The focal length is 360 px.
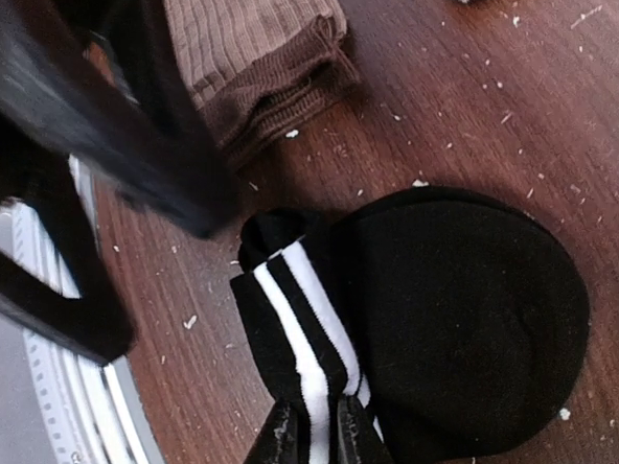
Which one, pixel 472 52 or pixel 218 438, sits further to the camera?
pixel 218 438

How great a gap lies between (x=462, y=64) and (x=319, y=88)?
4.9cm

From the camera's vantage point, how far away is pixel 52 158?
84mm

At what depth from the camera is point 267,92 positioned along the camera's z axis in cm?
11.8

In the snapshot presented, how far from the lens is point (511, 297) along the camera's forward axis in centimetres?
8.1

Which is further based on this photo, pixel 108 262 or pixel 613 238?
pixel 108 262

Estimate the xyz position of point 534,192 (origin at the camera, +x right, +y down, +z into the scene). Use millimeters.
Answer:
(64, -11, 87)

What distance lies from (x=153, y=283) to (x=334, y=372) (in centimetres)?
10.0

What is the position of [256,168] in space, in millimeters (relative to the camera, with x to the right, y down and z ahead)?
(-20, -23, 129)

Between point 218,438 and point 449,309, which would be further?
point 218,438

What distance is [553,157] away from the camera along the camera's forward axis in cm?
8.5

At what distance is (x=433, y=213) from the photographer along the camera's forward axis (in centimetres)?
9.3

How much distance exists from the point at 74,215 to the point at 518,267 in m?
0.119

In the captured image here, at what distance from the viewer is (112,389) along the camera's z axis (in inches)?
6.16

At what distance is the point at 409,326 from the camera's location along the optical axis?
92 mm

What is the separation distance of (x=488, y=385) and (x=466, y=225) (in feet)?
0.145

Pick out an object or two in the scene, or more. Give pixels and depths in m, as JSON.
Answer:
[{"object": "black knit white-cuffed ankle sock", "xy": [475, 319], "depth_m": 0.085}]

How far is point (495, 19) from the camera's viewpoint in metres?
0.095
